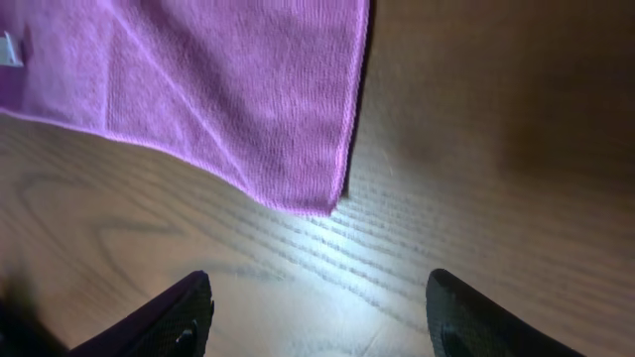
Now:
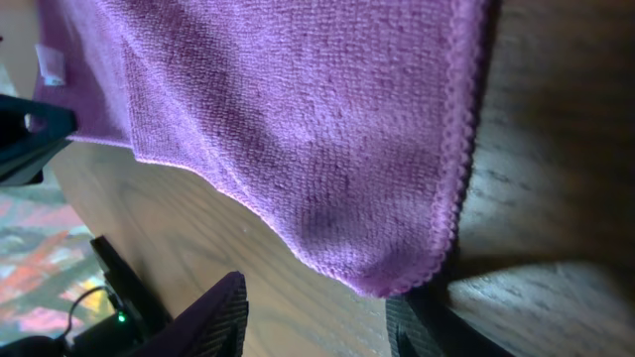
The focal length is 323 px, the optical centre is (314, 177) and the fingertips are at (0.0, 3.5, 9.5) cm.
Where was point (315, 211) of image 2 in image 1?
[272, 159]
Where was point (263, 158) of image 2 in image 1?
[242, 126]
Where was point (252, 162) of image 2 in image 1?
[235, 128]
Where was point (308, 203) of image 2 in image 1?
[269, 154]
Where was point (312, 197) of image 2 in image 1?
[272, 150]
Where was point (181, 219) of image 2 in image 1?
[119, 199]
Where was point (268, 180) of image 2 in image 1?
[245, 140]
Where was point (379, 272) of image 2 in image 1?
[307, 197]
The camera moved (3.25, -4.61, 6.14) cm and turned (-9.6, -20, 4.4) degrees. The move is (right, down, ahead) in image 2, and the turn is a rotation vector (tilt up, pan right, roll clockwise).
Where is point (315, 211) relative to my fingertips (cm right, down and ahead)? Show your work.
Match in image 1: (272, 159)
Lens distortion: small
Without the rotation = (272, 159) rotated by (9.6, 20, -4.4) degrees = (383, 101)
Parallax in y = 101 - 211 = -110 px
Pixels from centre = 101 - 177 = -76 px
Depth = (focal length · move down - pixels from centre · move ahead) / parallax = (323 · (-4.61) - (-76) · 6.14) / (-110) = (-1489.03 - (-466.64)) / (-110) = -1022.39 / (-110) = 9.3 cm
Right of the camera = (x - centre x) · depth / focal length = (315 - 314) · 9.3 / 323 = 0.0 cm
Down from the camera = (y - centre y) · depth / focal length = (211 - 177) · 9.3 / 323 = 1.0 cm
From the fingertips = (right, down, depth) - fingertips = (0.0, 1.0, 9.3) - (0.0, 3.5, 9.5) = (0.0, -2.5, -0.2) cm
Would closing now pinch that exact spot? no
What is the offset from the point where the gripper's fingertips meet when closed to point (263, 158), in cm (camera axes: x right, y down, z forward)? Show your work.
Match in image 1: (242, 126)
Lens distortion: small
Without the rotation = (242, 126) rotated by (9.6, 20, -4.4) degrees = (350, 71)
Parallax in x = 350 - 263 = 87 px
Pixels from centre = 350 - 314 = 36 px
Depth = (focal length · move right - pixels from centre · move ahead) / parallax = (323 · 3.25 - 36 · 6.14) / 87 = (1049.75 - 221.04) / 87 = 828.71 / 87 = 9.5 cm
Right of the camera = (x - centre x) · depth / focal length = (263 - 314) · 9.5 / 323 = -1.5 cm
Down from the camera = (y - centre y) · depth / focal length = (158 - 177) · 9.5 / 323 = -0.6 cm
From the fingertips = (right, down, depth) - fingertips = (-1.5, -0.6, 9.5) - (0.0, 3.5, 9.5) = (-1.5, -4.1, 0.0) cm
Would closing now pinch that exact spot? no
